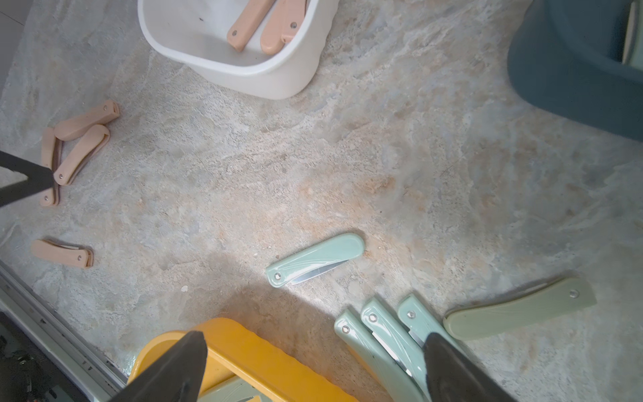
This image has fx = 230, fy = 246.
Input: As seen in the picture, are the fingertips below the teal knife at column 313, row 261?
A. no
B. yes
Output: B
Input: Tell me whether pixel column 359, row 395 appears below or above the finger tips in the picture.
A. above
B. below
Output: B
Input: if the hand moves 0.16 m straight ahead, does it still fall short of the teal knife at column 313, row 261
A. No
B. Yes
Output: A
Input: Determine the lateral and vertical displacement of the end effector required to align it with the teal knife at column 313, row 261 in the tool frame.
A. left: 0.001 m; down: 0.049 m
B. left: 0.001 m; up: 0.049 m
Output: A
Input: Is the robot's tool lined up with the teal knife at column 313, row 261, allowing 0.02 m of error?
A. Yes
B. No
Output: B
